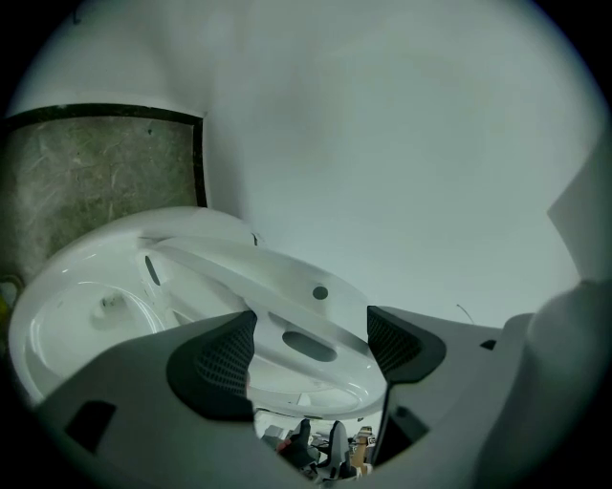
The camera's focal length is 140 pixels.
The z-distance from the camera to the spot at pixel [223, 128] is 44.9 cm.
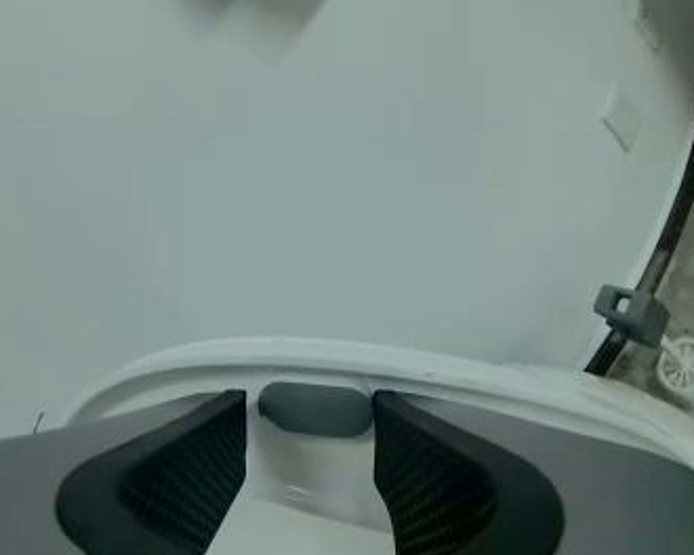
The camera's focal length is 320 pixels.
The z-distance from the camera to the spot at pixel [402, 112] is 36.5 cm.
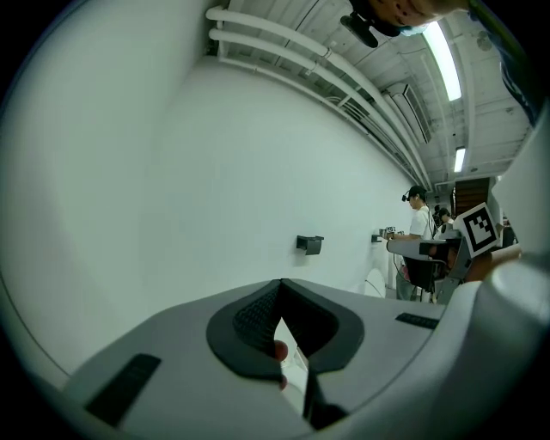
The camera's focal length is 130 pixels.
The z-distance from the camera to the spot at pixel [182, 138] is 57.9 cm.
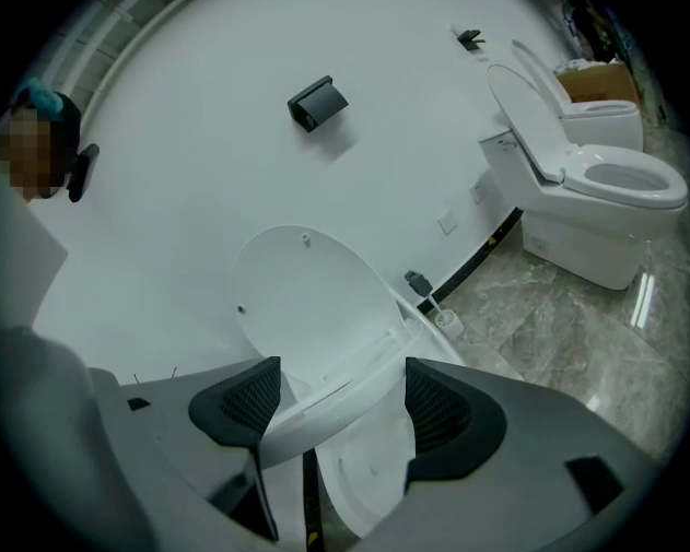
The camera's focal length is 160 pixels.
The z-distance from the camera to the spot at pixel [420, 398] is 6.7 cm.
